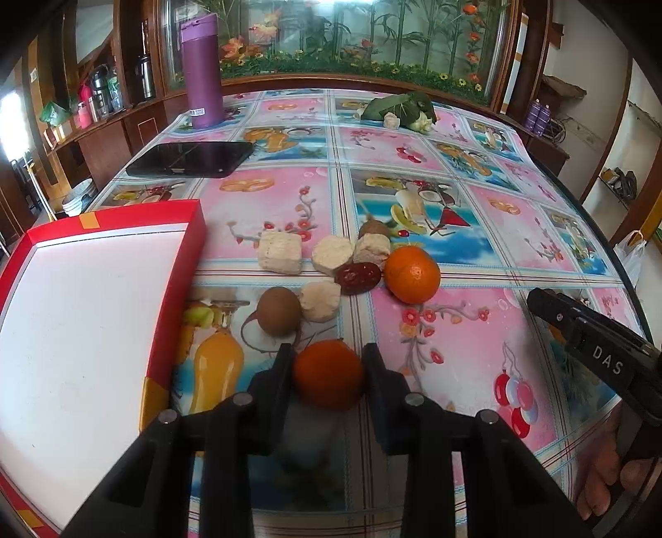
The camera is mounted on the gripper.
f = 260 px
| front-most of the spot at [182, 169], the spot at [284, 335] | The spot at [284, 335] |
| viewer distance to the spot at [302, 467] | 3.7 inches |
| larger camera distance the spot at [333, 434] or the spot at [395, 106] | The spot at [395, 106] |
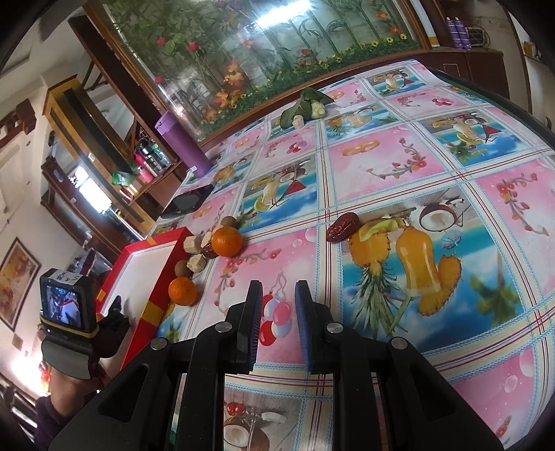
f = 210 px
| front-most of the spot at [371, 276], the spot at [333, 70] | The spot at [371, 276] |
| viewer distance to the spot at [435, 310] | 3.7 inches |
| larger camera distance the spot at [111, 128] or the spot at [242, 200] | The spot at [111, 128] |
